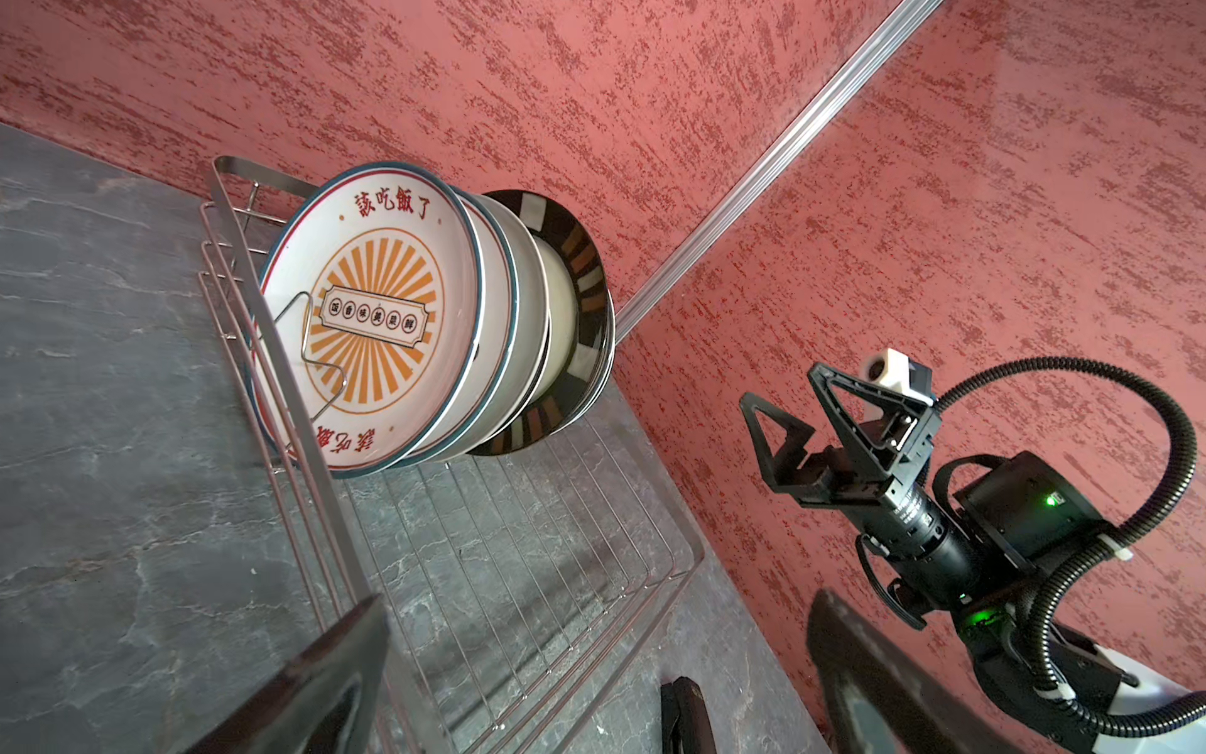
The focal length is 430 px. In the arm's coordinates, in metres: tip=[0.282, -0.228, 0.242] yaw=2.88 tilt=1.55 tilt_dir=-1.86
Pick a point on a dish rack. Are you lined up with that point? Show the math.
Dish rack: at (525, 561)
Where the gripper would land if lowered vertically: below the picture
Error right in the picture ≈ 0.115 m
Error up in the picture ≈ 0.215 m
Picture right, in the arm's axes = (cos(yaw), sin(yaw)) = (cos(2.88), sin(2.88)) = (-0.966, 0.259)
Picture up, in the arm's axes = (-sin(yaw), cos(yaw)) = (-0.259, -0.966)
Move = error right × picture right + error up × picture up = 0.115 × (-0.966, 0.259) + 0.215 × (-0.259, -0.966) = (-0.167, -0.178) m
Goal = tip + move = (0.282, -0.228) + (-0.167, -0.178) = (0.115, -0.406) m
Distance to move = √((-0.167)² + (-0.178)²) = 0.244 m
Lined up (within 0.02 m)? 0.244 ≥ 0.02, so no
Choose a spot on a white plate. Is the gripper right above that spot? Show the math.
White plate: at (379, 247)
Where the gripper would land if lowered vertically: below the picture
Error right in the picture ≈ -0.126 m
Error up in the picture ≈ 0.252 m
Picture right, in the arm's axes = (cos(yaw), sin(yaw)) = (cos(2.88), sin(2.88)) = (-0.966, 0.259)
Picture up, in the arm's axes = (-sin(yaw), cos(yaw)) = (-0.259, -0.966)
Move = error right × picture right + error up × picture up = -0.126 × (-0.966, 0.259) + 0.252 × (-0.259, -0.966) = (0.056, -0.276) m
Goal = tip + move = (0.282, -0.228) + (0.056, -0.276) = (0.338, -0.504) m
Distance to move = √(0.056² + (-0.276)²) = 0.282 m
Lined up (within 0.02 m)? 0.282 ≥ 0.02, so no
